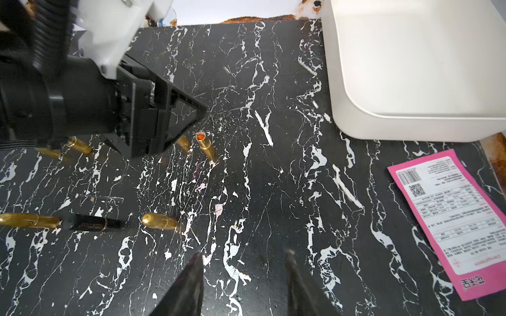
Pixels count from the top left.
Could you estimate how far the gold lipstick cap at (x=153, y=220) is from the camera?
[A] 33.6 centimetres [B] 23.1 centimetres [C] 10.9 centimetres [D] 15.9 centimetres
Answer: [B]
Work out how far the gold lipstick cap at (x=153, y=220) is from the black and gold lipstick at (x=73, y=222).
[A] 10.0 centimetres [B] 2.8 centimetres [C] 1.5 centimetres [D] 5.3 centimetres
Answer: [A]
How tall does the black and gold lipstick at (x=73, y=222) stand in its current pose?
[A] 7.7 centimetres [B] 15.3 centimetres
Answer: [A]
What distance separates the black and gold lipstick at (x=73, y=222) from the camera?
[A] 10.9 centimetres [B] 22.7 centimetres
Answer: [B]
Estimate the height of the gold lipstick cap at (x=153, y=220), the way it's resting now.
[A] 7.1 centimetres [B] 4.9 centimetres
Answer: [A]
